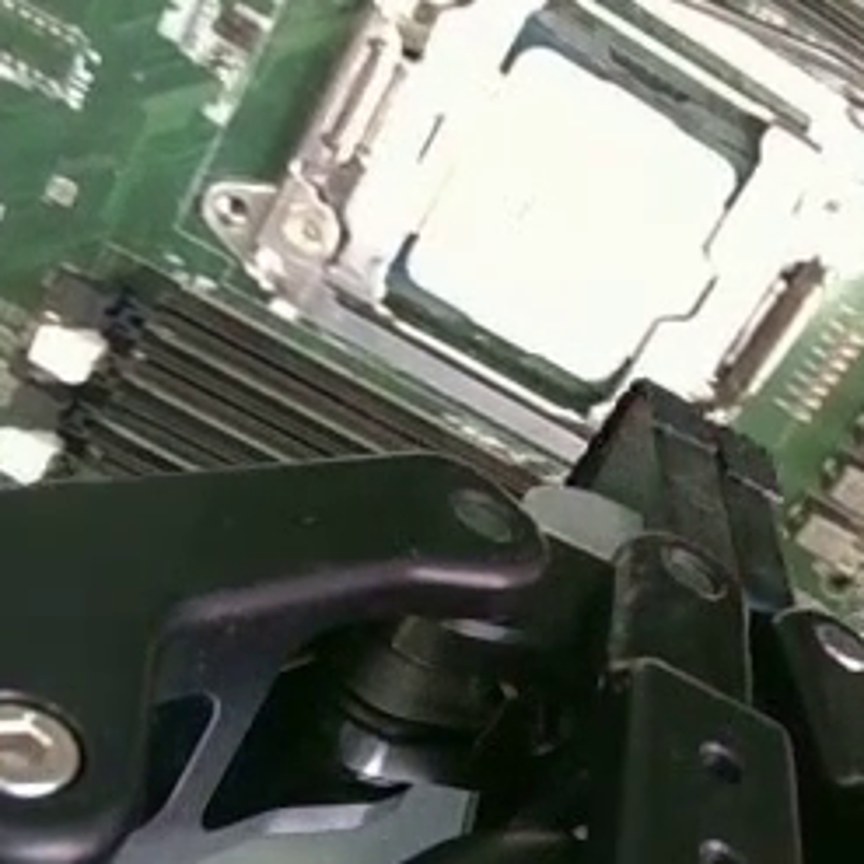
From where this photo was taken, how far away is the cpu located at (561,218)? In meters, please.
0.221

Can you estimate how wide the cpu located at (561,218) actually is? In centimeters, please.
4.6

